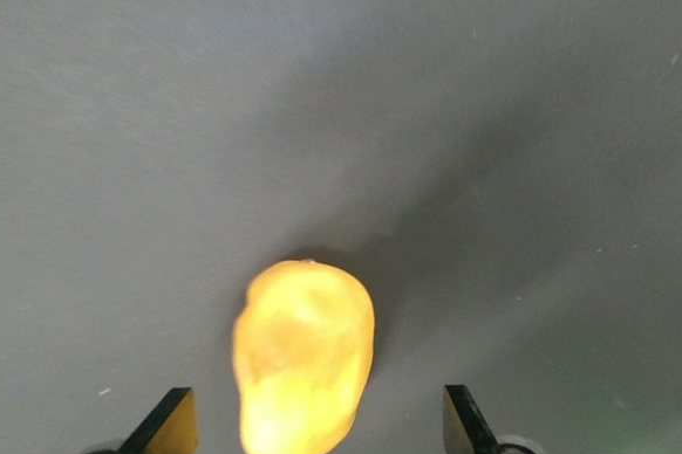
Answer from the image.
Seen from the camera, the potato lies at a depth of 0.179m.
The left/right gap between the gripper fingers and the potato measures 0.007m to the left.
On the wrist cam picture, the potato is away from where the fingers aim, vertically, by 0.015m up.
